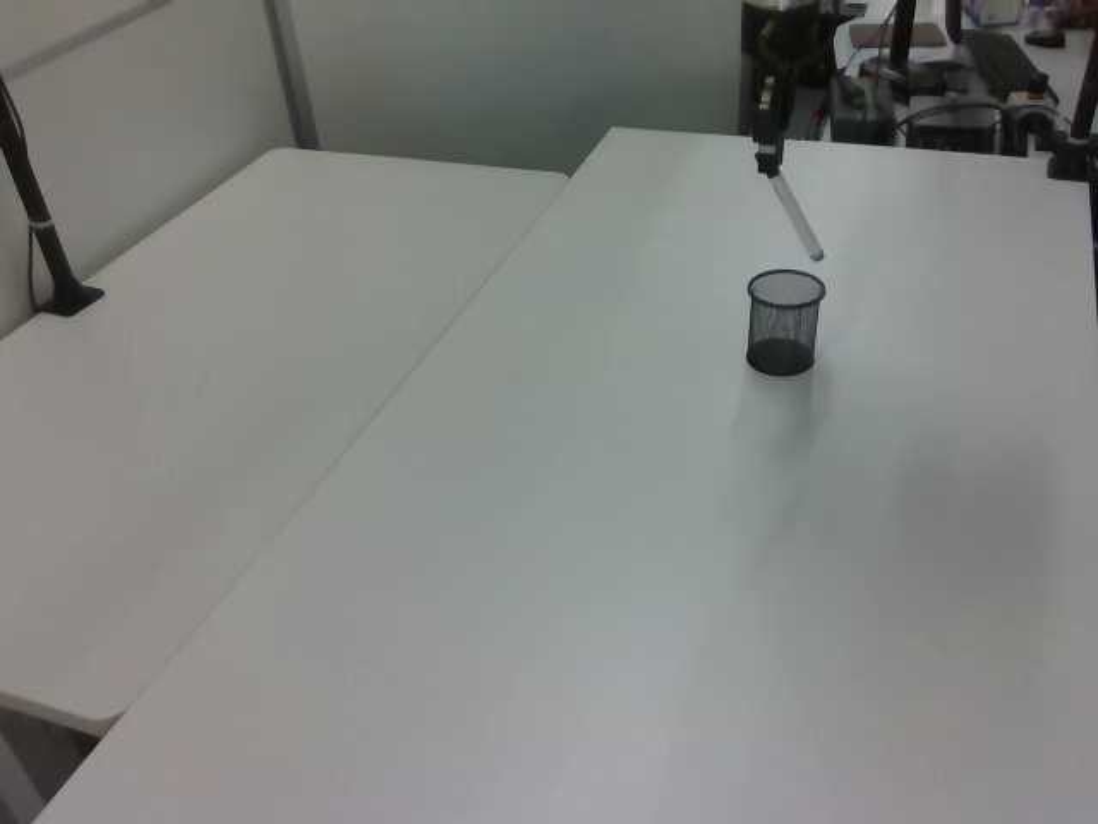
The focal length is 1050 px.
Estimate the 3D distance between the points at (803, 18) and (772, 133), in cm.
11.2
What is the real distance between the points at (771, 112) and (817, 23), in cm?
9.5
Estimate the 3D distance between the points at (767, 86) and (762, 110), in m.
0.028
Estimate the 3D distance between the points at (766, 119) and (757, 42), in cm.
7.4
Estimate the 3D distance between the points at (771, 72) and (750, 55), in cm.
2.7
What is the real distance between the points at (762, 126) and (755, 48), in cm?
7.4
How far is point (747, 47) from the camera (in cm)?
103.7
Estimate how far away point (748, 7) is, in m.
1.030
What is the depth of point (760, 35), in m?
1.015
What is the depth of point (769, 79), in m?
1.039
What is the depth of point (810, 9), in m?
1.015
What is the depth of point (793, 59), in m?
1.023
